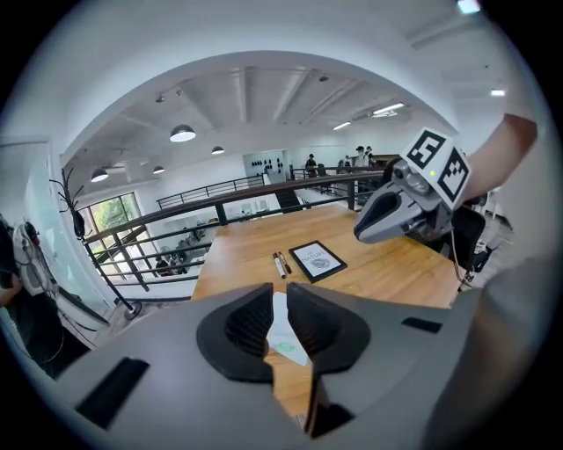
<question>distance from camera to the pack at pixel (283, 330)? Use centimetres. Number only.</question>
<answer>26.3</answer>
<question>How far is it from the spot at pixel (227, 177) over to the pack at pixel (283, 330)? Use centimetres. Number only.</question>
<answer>693.1</answer>
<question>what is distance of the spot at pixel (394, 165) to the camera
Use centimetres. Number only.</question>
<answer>16.2</answer>
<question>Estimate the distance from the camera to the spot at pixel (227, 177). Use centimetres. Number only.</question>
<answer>618.0</answer>
